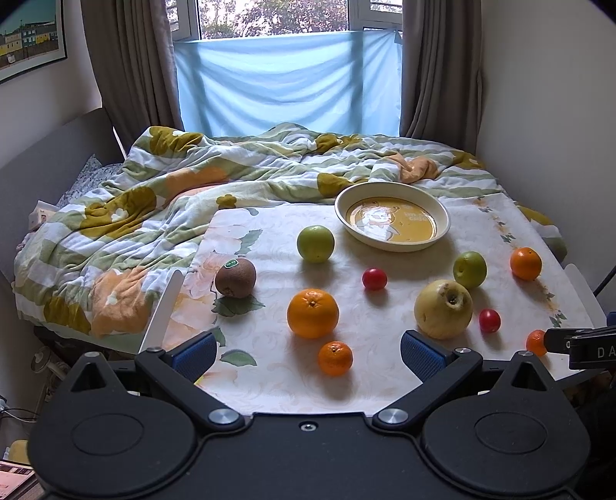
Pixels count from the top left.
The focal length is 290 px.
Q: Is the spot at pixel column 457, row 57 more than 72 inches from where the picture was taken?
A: no
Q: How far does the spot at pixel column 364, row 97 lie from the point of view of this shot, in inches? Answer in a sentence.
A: I'd say 56 inches.
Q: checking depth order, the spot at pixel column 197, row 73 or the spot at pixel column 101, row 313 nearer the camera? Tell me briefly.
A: Should be the spot at pixel column 101, row 313.
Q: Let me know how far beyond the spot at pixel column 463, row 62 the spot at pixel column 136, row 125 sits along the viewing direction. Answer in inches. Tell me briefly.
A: Roughly 8 inches farther from the camera.
